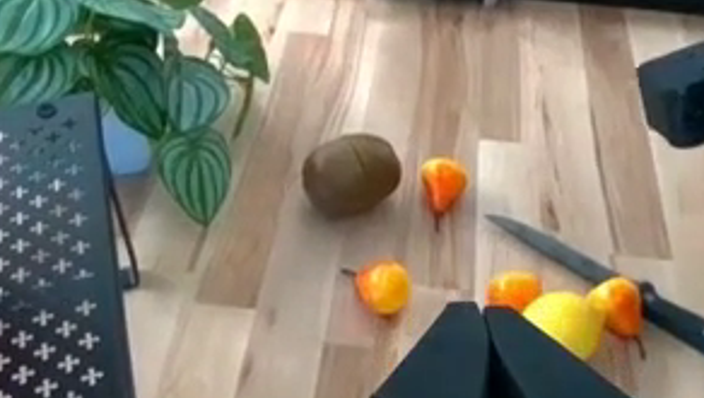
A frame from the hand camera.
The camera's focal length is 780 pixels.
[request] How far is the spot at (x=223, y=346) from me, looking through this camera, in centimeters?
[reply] 46.1 cm
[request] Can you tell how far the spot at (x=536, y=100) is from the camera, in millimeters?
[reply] 623 mm
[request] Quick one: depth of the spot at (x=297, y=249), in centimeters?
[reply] 51.3 cm
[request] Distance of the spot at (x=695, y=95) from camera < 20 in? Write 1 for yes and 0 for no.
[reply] 1
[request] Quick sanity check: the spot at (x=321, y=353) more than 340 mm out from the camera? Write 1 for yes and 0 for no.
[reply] 1
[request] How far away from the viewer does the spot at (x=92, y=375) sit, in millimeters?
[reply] 293 mm
